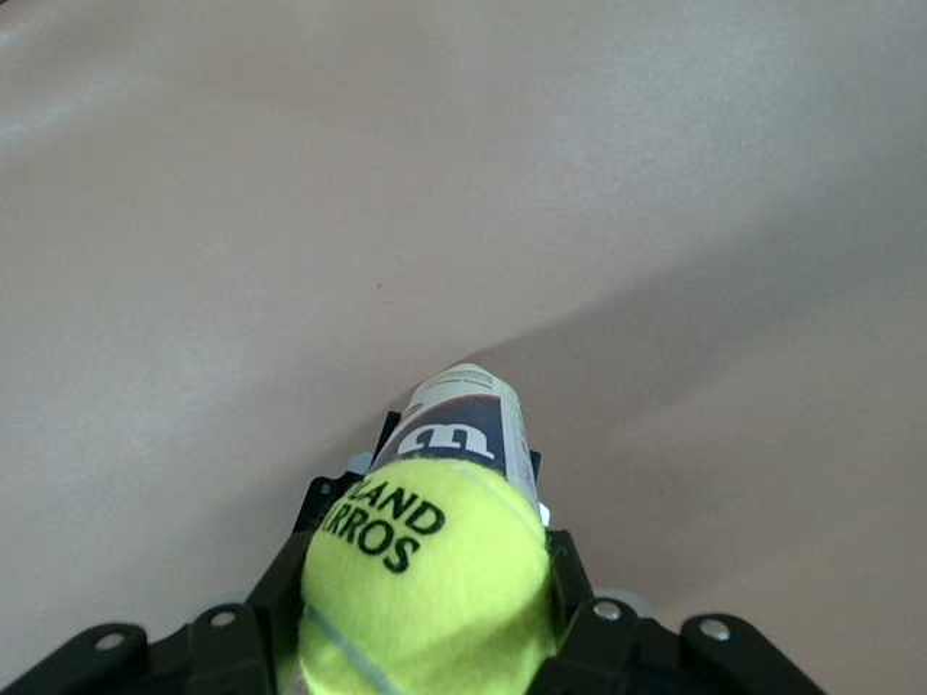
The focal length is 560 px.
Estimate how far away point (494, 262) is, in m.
0.369
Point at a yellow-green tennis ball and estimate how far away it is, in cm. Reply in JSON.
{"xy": [426, 572], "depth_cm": 11.6}
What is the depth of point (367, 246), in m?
0.369
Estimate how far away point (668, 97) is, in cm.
35.1
